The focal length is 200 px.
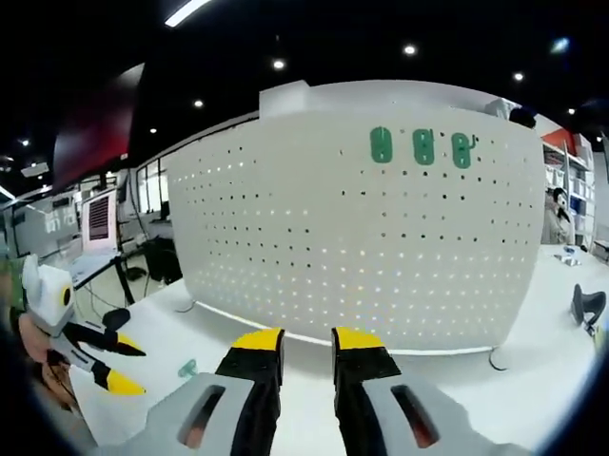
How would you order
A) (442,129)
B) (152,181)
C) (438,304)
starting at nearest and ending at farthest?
(442,129) → (438,304) → (152,181)

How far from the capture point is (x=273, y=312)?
0.343 m

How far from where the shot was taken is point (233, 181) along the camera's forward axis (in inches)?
11.97

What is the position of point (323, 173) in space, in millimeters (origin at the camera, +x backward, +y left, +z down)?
(-249, -20, -79)

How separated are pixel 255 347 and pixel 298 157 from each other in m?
0.235

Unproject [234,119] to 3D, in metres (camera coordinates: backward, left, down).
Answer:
(-3.383, 1.476, -2.335)

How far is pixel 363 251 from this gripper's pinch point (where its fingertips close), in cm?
14.6

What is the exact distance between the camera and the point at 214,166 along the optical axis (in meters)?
0.312

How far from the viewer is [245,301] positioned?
363 mm

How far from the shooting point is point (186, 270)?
422 mm

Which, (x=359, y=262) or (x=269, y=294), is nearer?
(x=359, y=262)

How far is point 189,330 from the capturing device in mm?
342

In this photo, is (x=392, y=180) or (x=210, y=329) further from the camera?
(x=210, y=329)

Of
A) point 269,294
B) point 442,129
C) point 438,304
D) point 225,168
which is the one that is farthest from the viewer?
point 269,294

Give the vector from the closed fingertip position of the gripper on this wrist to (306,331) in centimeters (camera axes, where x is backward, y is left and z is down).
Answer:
(-20.0, 1.3, 11.5)

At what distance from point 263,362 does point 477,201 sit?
0.273 metres

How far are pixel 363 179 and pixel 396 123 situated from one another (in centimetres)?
8.4

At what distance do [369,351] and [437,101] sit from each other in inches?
123.31

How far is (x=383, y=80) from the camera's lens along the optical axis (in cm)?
207.9

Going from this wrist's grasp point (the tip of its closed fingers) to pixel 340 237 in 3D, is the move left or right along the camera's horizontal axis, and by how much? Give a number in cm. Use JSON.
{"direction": "right", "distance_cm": 3.1}

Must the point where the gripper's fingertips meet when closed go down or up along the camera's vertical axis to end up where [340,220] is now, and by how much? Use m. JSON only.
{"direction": "up", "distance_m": 0.073}

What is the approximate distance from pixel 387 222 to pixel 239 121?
13.404 ft

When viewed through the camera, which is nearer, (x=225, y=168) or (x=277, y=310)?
(x=225, y=168)

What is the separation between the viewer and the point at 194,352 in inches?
11.03

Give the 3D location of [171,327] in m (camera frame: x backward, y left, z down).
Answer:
(-0.339, 0.304, 0.208)

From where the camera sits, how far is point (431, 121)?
0.593 feet

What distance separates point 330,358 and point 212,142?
42.1 cm
